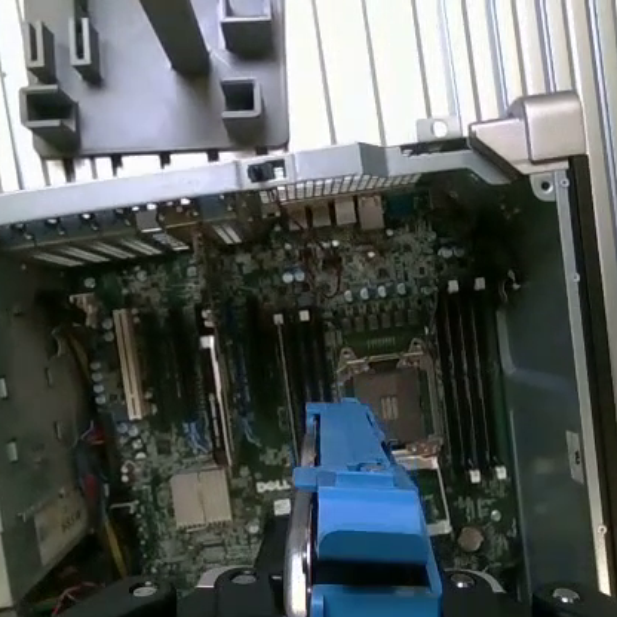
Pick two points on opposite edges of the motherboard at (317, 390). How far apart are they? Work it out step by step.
Physical size ~ 32.4 cm
Opposite edges: (92, 395), (499, 386)
Apparent size = sqrt((499 - 92)**2 + (395 - 386)**2) = 407 px
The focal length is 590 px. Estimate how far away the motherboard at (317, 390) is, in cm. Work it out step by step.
Depth = focal length * physical size / apparent size = 590 * 32.4 / 407 = 47.0 cm
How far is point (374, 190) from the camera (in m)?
0.424
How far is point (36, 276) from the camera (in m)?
0.408
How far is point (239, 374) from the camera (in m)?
0.467
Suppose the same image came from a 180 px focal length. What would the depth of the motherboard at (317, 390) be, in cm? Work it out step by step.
Depth = focal length * physical size / apparent size = 180 * 32.4 / 407 = 14.3 cm
